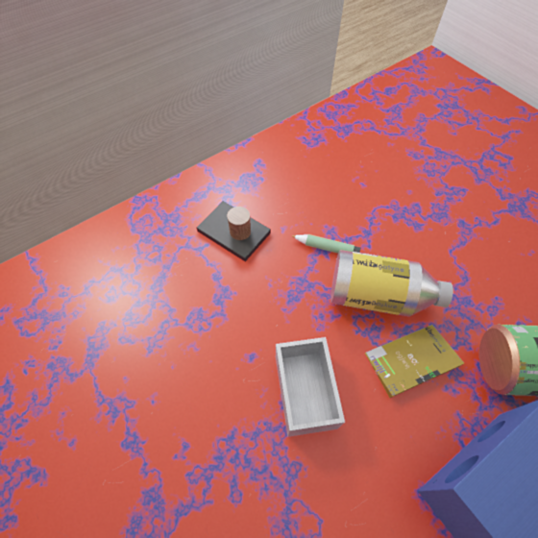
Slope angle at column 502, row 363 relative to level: 90°
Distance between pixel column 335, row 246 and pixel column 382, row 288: 10.6cm
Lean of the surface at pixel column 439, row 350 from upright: 78°
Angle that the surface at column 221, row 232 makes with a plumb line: 90°
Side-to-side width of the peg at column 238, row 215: 3.0cm
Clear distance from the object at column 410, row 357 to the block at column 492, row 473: 6.2cm
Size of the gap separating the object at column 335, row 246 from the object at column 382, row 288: 2.2cm
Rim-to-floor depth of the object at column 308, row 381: 4.1cm
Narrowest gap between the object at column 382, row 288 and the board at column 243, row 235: 10.3cm
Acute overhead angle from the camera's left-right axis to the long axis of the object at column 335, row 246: 17°
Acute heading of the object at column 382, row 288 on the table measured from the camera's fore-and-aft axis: 79°
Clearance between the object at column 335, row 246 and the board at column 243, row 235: 3.1cm
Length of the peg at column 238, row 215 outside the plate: 3.5cm
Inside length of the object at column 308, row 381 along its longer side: 8.1cm
